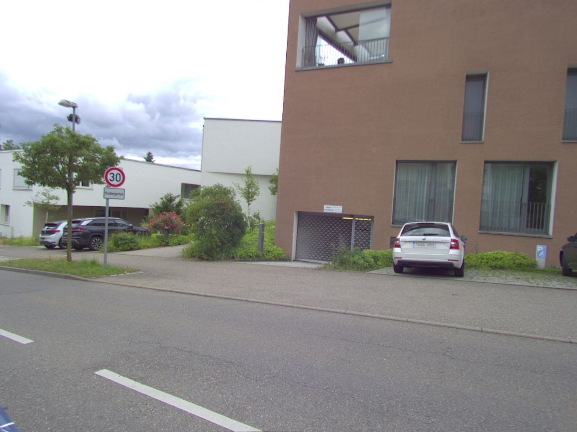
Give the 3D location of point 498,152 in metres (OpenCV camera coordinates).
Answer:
(7.61, -2.27, 13.66)

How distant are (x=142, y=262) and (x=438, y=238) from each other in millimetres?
10089

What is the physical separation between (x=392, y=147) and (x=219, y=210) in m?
7.33

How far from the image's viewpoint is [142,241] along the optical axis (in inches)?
698

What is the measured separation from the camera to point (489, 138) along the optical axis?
13.8m

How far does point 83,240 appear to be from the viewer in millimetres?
16964

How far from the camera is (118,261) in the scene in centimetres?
1343

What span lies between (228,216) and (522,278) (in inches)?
366

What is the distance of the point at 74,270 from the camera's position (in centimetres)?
985

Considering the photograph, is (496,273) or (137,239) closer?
(496,273)

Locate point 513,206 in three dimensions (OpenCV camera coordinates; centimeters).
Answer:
(829, -36, 1394)

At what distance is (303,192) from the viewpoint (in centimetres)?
1603

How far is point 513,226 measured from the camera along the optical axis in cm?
1395

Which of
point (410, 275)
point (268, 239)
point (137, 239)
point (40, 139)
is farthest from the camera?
point (137, 239)

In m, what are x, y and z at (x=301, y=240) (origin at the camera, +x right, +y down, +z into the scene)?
(0.60, 1.14, 17.27)

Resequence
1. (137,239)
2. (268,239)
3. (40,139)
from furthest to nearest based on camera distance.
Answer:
(137,239) → (268,239) → (40,139)

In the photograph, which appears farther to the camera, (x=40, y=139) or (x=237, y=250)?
(x=237, y=250)

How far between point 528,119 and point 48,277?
1647cm

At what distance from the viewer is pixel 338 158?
1552 centimetres

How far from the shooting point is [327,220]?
19.1m

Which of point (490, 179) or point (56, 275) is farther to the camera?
point (490, 179)

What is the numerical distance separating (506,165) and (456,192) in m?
2.10

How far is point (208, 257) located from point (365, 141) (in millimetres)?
7870
